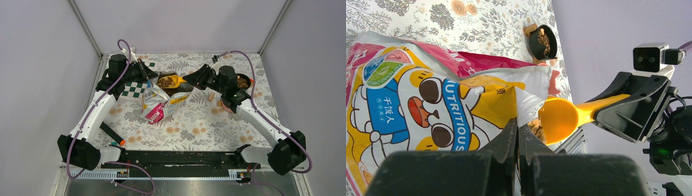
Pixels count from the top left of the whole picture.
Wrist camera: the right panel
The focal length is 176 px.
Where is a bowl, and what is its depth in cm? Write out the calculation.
Location: (541, 42)
Opposite edges: (540, 25), (545, 60)
Span in pixels = √((545 − 540)² + (60 − 25)²) = 35 px
Actual span ≈ 12.4 cm
Depth = focal length × actual span ÷ span in pixels = 176 × 12.4 ÷ 35 = 62.4 cm
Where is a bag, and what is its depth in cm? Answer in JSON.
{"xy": [427, 98], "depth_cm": 16.6}
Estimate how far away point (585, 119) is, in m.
0.219
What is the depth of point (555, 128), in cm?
22.2
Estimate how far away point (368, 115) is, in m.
0.178
